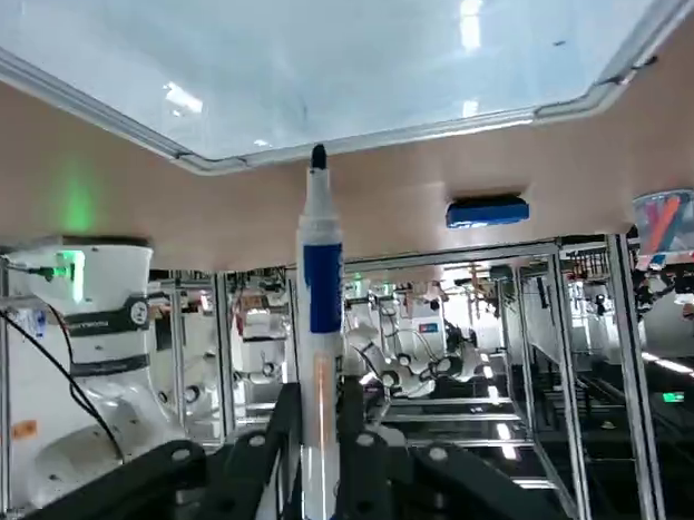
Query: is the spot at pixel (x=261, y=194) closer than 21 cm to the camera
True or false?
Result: False.
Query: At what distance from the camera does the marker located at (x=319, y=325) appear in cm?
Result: About 13.2 cm.
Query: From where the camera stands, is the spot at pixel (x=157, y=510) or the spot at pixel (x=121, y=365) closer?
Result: The spot at pixel (x=157, y=510).
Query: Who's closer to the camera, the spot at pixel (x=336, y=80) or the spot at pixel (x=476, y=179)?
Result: The spot at pixel (x=336, y=80).
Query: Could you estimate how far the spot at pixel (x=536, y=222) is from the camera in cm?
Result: About 86.7 cm.
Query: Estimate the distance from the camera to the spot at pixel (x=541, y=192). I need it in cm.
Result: About 58.1 cm.
